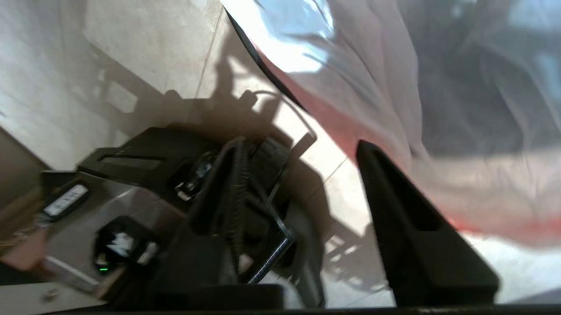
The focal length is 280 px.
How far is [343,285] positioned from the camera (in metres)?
0.75

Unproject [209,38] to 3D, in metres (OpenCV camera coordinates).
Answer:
(-0.120, -0.202, 0.471)

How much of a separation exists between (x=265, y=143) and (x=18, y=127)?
833 mm

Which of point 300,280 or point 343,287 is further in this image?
point 343,287

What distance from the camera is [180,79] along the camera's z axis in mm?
540

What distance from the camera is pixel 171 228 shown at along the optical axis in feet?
1.25

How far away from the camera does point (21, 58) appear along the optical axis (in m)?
0.65

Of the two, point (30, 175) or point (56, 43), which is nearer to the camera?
point (56, 43)

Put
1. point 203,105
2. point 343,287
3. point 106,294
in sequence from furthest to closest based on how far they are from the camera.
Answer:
point 343,287 → point 203,105 → point 106,294

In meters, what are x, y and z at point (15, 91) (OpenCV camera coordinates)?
(-0.688, -0.175, 0.732)

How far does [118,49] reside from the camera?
0.55 m

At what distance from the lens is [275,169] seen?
46.1 cm

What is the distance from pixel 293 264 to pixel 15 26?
2.459 feet

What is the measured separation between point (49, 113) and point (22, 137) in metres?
0.23

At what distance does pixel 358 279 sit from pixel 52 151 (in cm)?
95.4

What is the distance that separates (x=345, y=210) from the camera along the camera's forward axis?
23.61 inches

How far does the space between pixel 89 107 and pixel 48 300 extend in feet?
1.76

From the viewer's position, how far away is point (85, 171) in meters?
0.40

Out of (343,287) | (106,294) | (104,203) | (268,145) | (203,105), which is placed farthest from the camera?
(343,287)

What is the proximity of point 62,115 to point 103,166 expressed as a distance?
18.79 inches

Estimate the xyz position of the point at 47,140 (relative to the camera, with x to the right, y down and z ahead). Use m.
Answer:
(-0.682, -0.053, 0.823)

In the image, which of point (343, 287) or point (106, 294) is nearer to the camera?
point (106, 294)

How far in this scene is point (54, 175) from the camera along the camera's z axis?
468mm
